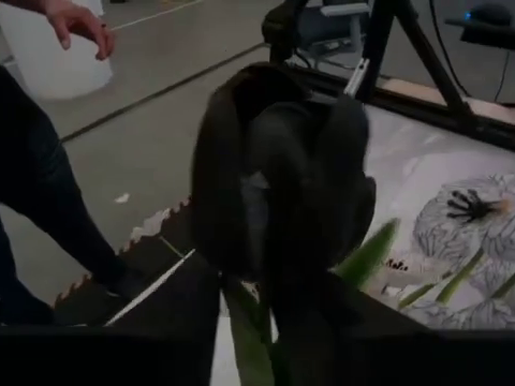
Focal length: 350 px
Input: Find the distance between the green stem at (244, 321) and the camera. Answer in m.
Output: 0.102 m
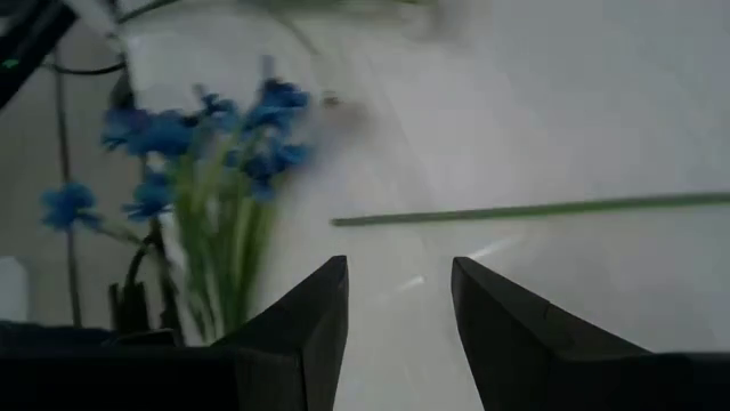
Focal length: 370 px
Input: Find the distance between the green stem at (525, 210) and the camera. Answer in m.
Output: 0.177 m
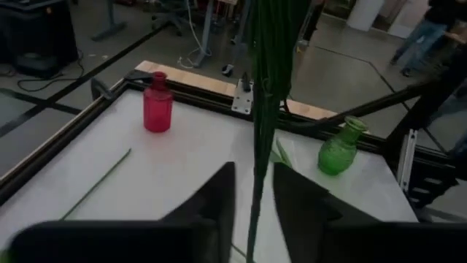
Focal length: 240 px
Input: Find the distance between the red vase at (157, 106) and the camera. Answer in m.
Output: 0.471 m
